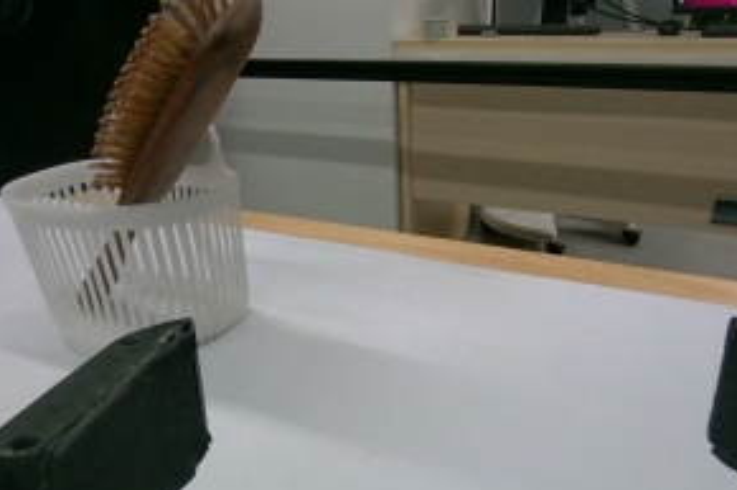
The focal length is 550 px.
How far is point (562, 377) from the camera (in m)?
0.30
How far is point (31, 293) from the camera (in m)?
0.41
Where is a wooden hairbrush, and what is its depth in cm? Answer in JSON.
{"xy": [186, 59], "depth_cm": 24.3}
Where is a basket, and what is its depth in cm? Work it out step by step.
Position in the image: (138, 265)
Edges: (37, 277), (239, 226)
Apparent span = √((239 - 37)² + (277 - 226)²) = 208 px
Real span ≈ 12.0 cm
Depth = focal length × real span / apparent span = 550 × 12.0 / 208 = 31.7 cm
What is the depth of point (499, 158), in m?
1.44
